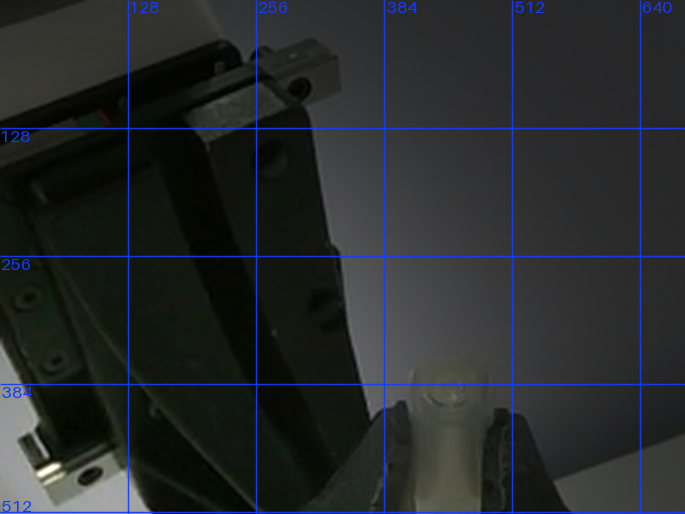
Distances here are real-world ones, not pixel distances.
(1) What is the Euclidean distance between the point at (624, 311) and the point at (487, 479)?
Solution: 60.2cm
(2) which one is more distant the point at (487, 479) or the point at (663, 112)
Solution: the point at (663, 112)
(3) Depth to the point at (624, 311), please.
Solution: 68.4cm
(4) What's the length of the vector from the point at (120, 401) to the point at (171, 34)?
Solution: 7.4cm
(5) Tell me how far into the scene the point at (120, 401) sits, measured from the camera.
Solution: 21.3cm
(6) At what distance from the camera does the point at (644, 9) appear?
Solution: 58.7cm
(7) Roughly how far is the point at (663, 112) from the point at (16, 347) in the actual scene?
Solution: 49.6cm
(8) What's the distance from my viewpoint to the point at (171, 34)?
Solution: 19.0cm
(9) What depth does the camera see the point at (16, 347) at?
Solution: 20.9cm
